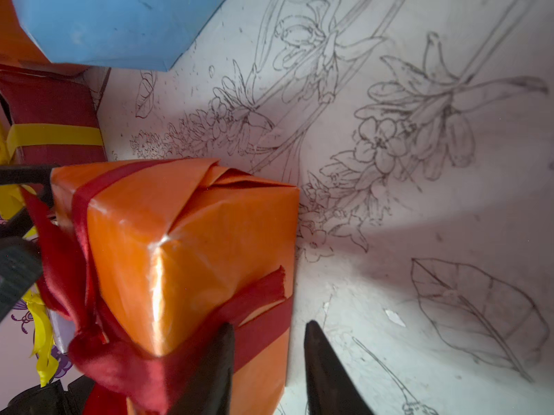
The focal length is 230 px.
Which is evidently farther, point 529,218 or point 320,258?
point 320,258

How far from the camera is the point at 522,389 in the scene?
89 mm

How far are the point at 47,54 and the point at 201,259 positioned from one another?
147 millimetres

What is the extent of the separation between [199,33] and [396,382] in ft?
0.704

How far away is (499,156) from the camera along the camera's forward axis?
80mm

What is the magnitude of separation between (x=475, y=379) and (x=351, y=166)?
9.3cm

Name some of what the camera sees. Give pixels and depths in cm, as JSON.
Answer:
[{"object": "red ribbon bow", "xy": [258, 287], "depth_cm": 10.5}]

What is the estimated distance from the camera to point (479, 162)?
8.3 cm

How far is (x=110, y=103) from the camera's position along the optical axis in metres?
0.238

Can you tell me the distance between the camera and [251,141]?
0.139 metres

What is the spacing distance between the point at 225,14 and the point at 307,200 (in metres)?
0.111

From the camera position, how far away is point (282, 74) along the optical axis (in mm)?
119

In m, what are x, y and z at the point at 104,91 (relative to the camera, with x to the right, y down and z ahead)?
(-0.187, -0.117, 0.242)

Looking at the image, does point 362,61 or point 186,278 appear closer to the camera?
point 186,278

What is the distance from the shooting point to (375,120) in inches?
3.88

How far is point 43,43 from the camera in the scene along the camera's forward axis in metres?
0.117

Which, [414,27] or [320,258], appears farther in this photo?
[320,258]

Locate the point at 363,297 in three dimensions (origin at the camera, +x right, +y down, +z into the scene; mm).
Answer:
(42, 41, 117)
